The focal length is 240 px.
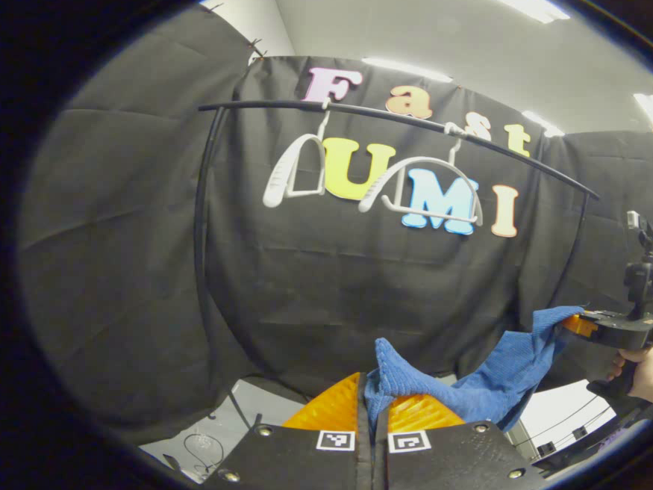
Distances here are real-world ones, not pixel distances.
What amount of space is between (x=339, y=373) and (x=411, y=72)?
1.869m

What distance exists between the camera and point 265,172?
3.269 feet

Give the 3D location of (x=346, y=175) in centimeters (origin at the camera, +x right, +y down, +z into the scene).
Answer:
(8.4, -36.4, 104.8)

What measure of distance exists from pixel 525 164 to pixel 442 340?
1.235 metres

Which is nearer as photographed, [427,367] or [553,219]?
[553,219]

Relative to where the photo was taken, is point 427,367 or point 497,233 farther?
point 427,367

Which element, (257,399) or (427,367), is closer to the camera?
(257,399)

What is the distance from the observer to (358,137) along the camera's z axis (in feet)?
3.363

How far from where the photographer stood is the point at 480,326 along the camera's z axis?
3.571ft

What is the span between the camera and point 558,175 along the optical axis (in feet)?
1.016

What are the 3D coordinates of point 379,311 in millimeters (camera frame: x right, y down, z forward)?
(231, 339, 1014)

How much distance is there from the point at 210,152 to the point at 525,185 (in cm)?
142.0

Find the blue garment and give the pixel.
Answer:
(491, 374)

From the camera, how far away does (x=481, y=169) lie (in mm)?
948

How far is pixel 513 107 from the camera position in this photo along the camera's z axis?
35.41 inches

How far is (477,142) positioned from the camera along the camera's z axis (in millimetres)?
327

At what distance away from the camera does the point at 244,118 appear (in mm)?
932

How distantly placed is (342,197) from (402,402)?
1.005 metres
